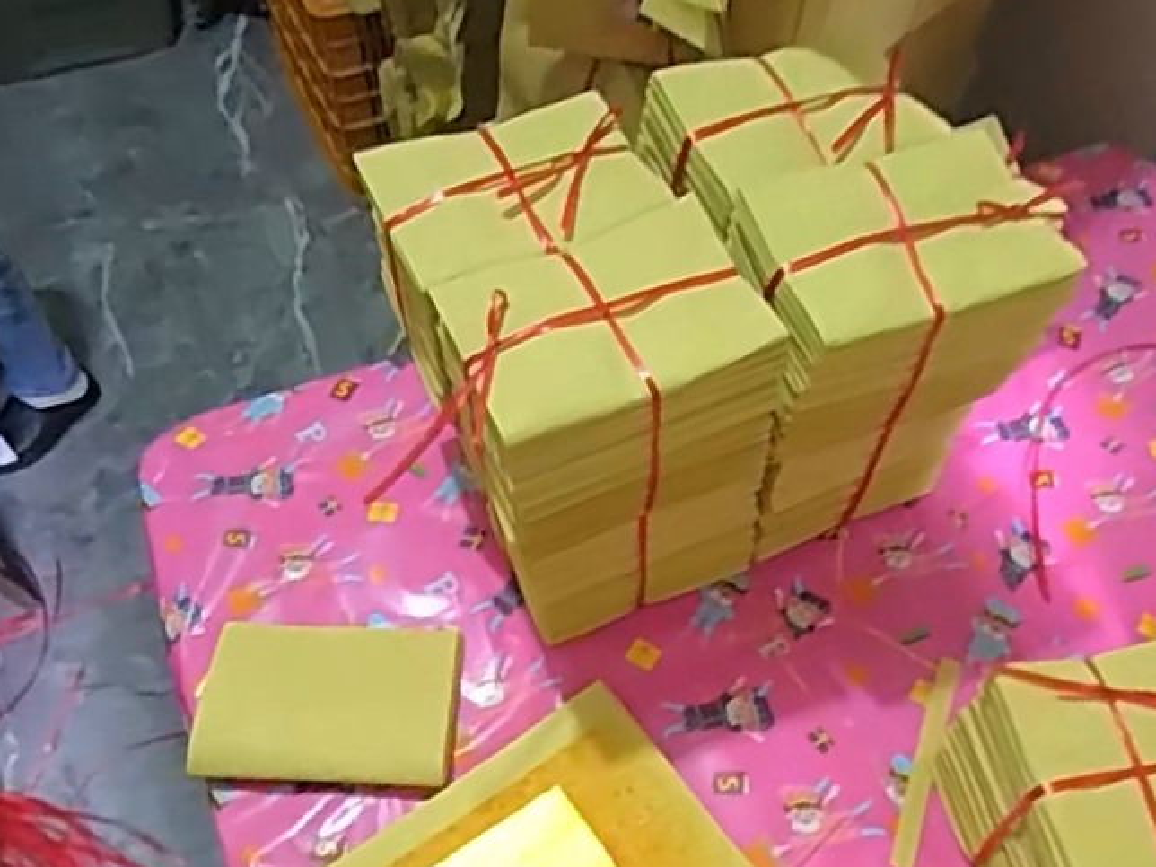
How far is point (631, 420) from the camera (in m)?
0.607
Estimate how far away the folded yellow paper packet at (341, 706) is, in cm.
70.1
